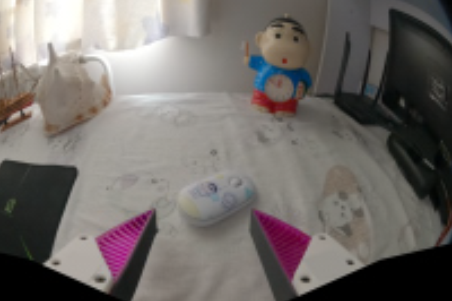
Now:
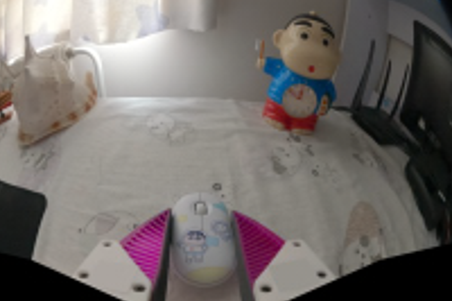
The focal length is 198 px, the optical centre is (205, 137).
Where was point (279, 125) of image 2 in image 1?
[264, 109]
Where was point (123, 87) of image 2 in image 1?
[130, 89]
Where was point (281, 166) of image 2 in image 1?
[265, 137]
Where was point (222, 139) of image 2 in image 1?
[217, 120]
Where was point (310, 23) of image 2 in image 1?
[283, 25]
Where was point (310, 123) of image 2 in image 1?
[291, 106]
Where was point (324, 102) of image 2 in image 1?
[299, 88]
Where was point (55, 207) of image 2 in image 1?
[85, 174]
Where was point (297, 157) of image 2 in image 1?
[278, 131]
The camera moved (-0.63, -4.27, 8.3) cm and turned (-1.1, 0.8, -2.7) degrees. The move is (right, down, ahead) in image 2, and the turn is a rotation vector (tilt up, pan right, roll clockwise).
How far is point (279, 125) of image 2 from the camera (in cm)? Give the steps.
Match in image 1: (264, 109)
Lens distortion: small
With the camera's turn undone = (264, 109) rotated by (1.1, -0.8, 2.7) degrees = (263, 108)
Shift in y = 108 - 125 = -17 px
Pixels from centre = 108 - 137 = -29 px
Depth = (focal length * move down - pixels from centre * move ahead) / shift = (198 * (-4.27) - (-29) * 8.3) / (-17) = (-845.46 - (-240.7)) / (-17) = -604.76 / (-17) = 35.6 cm
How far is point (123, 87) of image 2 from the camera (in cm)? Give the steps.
Match in image 1: (130, 89)
Lens distortion: too large to triangulate
Estimated depth ~ 66.0 cm
